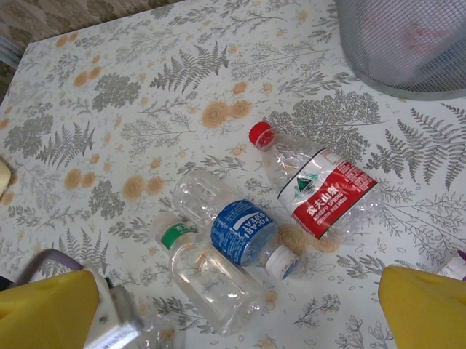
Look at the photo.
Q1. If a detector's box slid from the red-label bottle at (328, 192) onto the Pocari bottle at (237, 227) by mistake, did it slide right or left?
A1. left

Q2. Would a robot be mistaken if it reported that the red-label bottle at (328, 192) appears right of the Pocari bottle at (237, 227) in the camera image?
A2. no

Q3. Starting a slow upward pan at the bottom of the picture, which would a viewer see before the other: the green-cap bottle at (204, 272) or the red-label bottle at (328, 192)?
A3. the green-cap bottle

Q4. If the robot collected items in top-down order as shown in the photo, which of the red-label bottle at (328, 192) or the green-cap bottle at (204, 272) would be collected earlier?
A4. the red-label bottle

